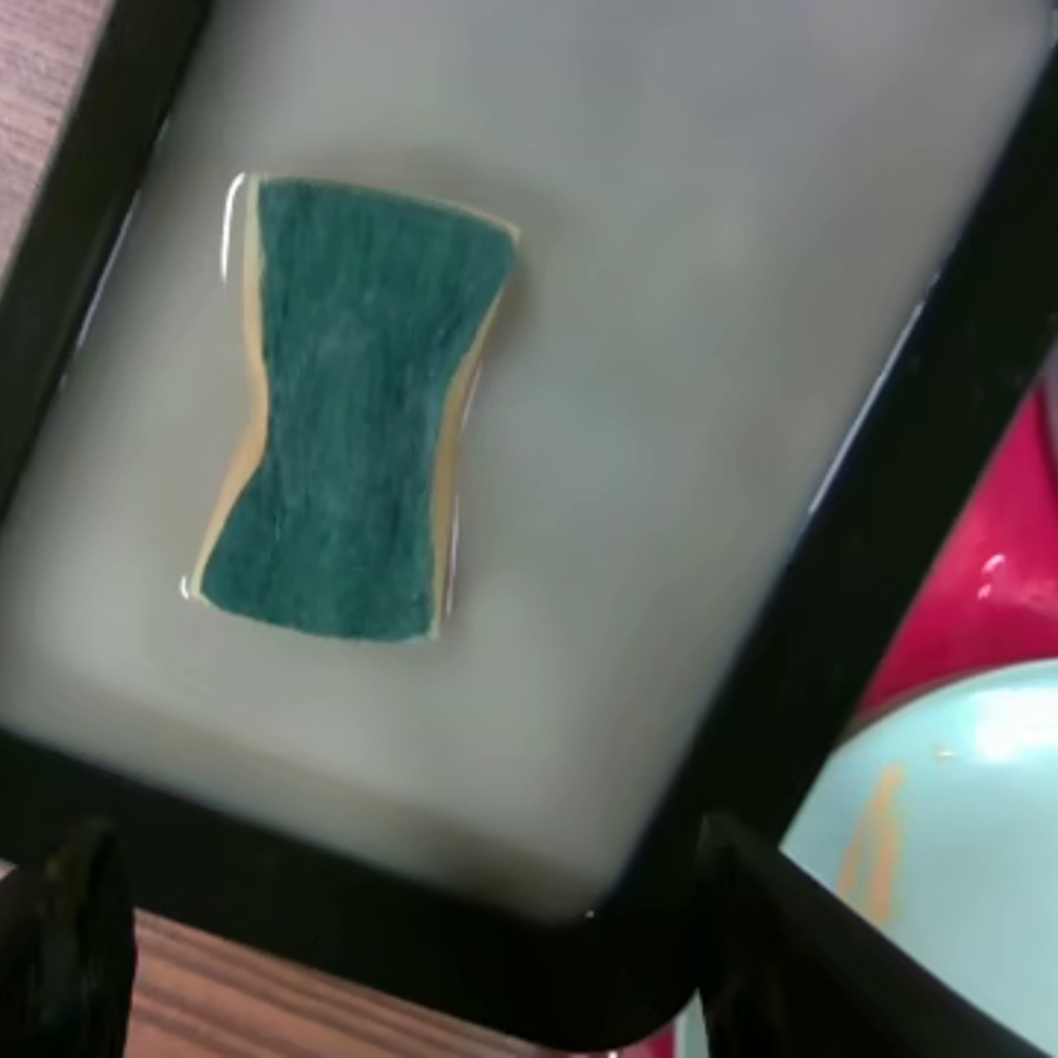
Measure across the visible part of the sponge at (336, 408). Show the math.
Real size: about 8.6 cm
Edge pixels: (294, 626), (379, 190)
Size in pixels = sqrt((379 - 294)^2 + (626 - 190)^2) = 444 px
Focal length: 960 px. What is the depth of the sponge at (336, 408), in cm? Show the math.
Depth = focal length * real size / size in pixels = 960 * 8.6 / 444 = 18.6 cm
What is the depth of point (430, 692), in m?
0.229
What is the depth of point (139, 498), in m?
0.213
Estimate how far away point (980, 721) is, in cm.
24.4
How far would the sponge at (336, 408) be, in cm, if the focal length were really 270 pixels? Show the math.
Depth = focal length * real size / size in pixels = 270 * 8.6 / 444 = 5.2 cm
